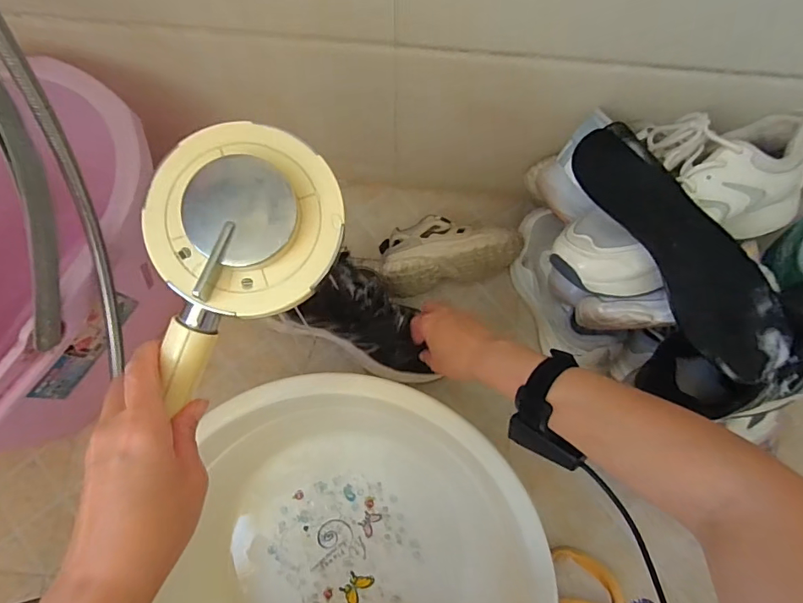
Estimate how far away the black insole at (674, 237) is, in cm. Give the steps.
Edges: (597, 128), (769, 377)
True size ≈ 27.2 cm
Size in pixels = √((769 - 597)² + (377 - 128)²) = 303 px
Focal length ≈ 470 px
Depth = focal length · true size / size in pixels = 470 · 27.2 / 303 = 42.2 cm
